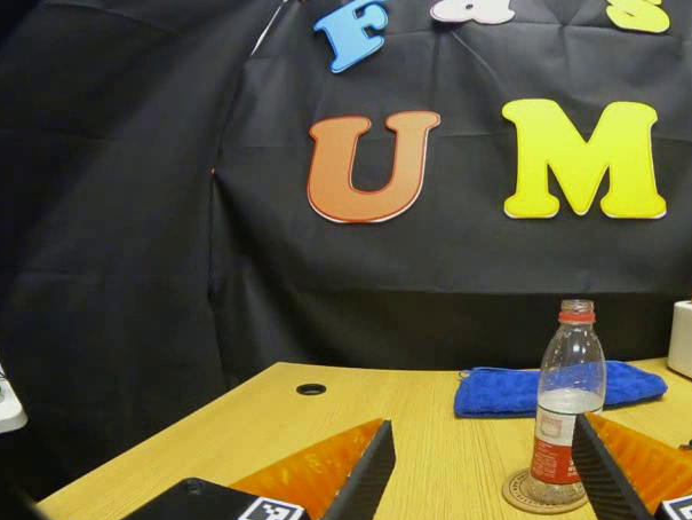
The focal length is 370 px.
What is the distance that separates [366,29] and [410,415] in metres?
1.010

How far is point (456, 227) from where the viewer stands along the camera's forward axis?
0.653m

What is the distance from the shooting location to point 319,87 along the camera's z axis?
80.2 centimetres

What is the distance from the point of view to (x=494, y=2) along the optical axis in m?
0.676

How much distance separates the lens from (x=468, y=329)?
640 millimetres

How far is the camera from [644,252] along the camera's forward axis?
19.91 inches

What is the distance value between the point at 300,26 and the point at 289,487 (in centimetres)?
113.4

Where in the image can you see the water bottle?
[564,401]

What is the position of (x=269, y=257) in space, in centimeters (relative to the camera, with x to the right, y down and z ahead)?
(-16.9, -0.7, 78.0)

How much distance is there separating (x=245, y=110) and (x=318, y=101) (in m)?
0.195

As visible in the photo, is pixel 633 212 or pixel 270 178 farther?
pixel 270 178

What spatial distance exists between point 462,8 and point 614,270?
0.838 meters

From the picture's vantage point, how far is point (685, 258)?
1.536 feet

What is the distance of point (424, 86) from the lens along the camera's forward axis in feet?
2.364

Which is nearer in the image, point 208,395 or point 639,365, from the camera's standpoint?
point 639,365

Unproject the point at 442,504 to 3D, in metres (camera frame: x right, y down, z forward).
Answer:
(0.061, 0.251, 0.253)

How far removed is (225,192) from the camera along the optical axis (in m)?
0.808
